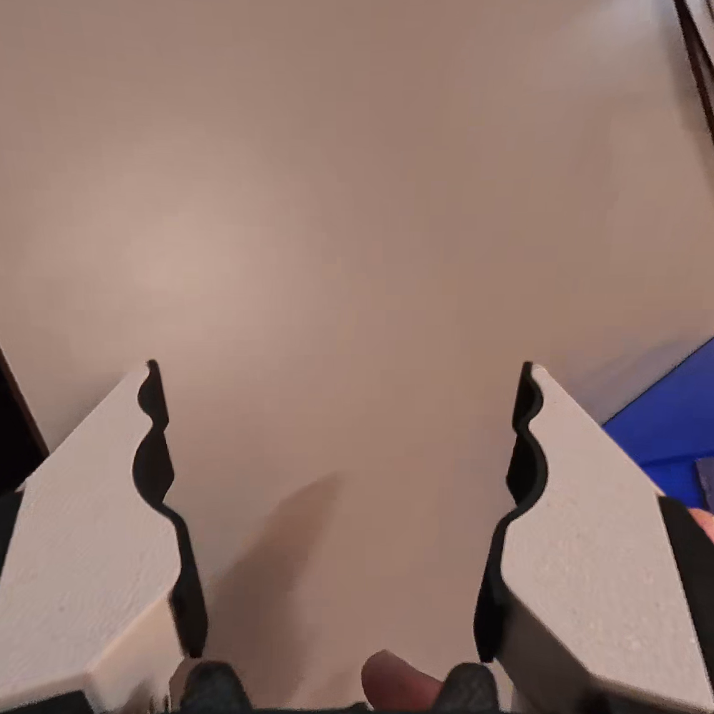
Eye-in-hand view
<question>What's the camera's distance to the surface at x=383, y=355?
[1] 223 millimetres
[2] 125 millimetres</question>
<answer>1</answer>
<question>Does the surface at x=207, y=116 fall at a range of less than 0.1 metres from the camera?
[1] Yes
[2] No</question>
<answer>2</answer>
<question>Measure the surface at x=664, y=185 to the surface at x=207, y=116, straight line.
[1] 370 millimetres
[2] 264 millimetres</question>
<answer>1</answer>
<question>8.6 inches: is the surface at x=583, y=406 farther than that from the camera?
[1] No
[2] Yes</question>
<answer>2</answer>
